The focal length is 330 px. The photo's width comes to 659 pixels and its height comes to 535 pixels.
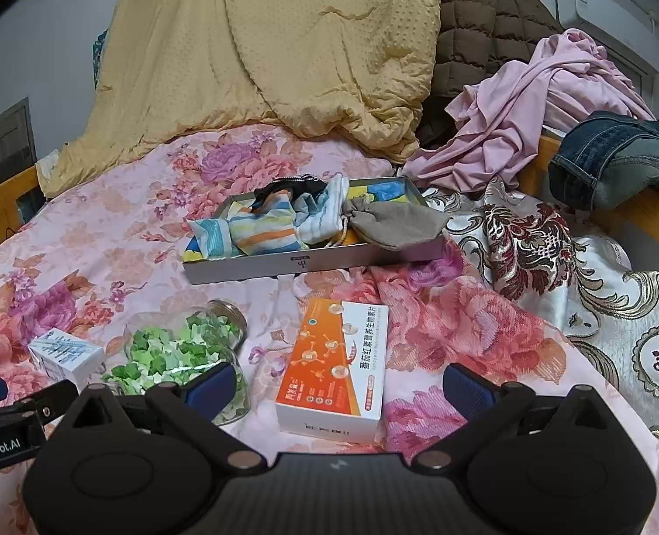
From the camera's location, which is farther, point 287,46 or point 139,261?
point 287,46

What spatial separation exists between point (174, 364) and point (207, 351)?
31 mm

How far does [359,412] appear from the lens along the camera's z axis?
8.18 inches

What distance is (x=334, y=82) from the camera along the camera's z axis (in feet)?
2.57

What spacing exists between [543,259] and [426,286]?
0.14 metres

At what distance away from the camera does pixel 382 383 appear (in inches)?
9.01

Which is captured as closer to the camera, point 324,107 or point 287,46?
point 324,107

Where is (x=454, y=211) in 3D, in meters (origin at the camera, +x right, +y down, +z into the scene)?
(0.185, -0.085, 0.452)

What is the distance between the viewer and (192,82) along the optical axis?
0.75m

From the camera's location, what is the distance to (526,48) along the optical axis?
1.882 ft

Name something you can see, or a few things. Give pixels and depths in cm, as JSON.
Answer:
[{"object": "grey drawstring pouch", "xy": [397, 222], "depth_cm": 39.7}, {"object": "orange box", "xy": [336, 364], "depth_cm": 24.4}, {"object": "grey tray", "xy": [319, 259], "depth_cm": 40.2}, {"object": "yellow quilt", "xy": [292, 54], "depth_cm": 79.3}]

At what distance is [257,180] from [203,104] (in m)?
0.31

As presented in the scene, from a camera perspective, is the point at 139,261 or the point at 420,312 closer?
the point at 420,312

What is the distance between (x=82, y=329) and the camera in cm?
32.4

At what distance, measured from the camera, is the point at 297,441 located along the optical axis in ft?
0.72

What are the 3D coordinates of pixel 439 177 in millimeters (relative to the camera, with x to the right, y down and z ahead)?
(192, -161, 537)

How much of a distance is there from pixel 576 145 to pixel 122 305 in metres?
0.61

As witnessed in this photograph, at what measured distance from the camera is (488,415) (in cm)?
6.8
